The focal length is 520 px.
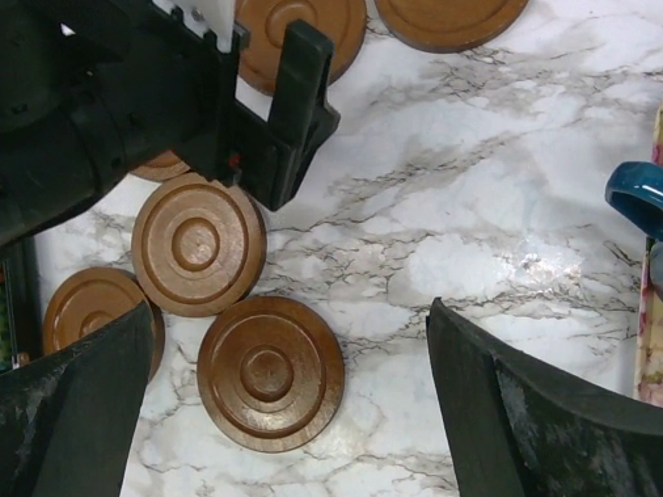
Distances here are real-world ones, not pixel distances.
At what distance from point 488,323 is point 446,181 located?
0.320ft

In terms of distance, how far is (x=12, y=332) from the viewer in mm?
394

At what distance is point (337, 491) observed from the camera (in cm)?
35.4

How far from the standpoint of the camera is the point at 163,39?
0.221m

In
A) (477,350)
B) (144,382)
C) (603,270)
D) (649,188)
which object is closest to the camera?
(477,350)

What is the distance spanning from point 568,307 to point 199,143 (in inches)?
9.54

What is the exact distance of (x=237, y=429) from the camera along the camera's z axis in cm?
36.5

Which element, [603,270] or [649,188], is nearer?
[649,188]

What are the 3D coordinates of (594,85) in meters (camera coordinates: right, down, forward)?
(0.167, -0.103, 0.332)

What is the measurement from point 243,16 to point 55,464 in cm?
36.7

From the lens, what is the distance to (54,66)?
0.516 feet

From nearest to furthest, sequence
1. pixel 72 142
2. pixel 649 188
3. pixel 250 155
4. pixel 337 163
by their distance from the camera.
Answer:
1. pixel 72 142
2. pixel 649 188
3. pixel 250 155
4. pixel 337 163

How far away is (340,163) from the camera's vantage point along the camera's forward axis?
0.370m

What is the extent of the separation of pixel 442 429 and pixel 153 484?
0.737ft

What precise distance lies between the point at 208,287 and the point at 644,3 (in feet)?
1.128

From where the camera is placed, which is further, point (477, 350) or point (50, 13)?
point (50, 13)

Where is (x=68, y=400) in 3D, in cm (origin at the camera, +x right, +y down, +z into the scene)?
(-5.0, 2.9, 9.6)

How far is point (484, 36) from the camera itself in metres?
0.340

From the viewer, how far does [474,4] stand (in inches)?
13.60

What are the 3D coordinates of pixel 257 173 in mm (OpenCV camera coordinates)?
(-39, -39, 268)

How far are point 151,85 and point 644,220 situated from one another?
0.254 metres

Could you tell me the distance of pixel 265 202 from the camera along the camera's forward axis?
0.277m

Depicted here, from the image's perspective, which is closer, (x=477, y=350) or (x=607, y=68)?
(x=477, y=350)
